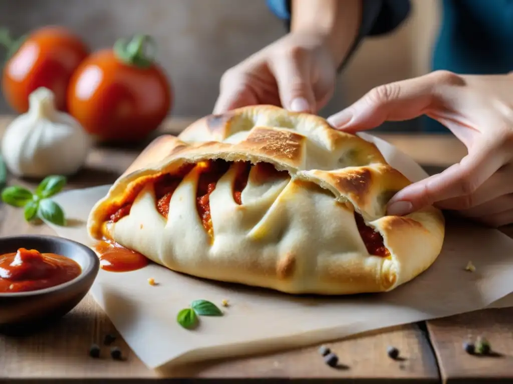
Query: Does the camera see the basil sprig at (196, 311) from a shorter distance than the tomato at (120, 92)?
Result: yes
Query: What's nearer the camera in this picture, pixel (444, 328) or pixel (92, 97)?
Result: Pixel (444, 328) is closer.
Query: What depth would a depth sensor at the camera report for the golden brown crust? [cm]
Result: That's 56.5 cm.
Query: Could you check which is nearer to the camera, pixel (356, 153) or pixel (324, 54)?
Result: Pixel (356, 153), by the look of it.
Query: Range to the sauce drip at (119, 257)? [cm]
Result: Somewhere near 59.9 cm.
